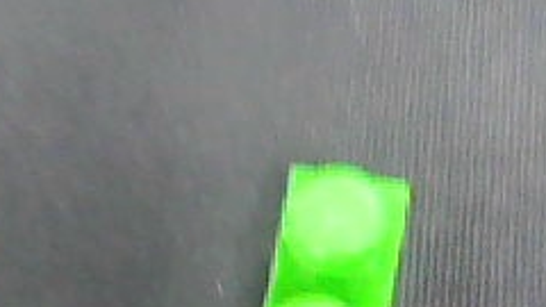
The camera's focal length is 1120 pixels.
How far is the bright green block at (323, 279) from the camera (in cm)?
28.0
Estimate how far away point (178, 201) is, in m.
0.320
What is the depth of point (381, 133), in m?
0.325
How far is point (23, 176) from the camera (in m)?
0.326
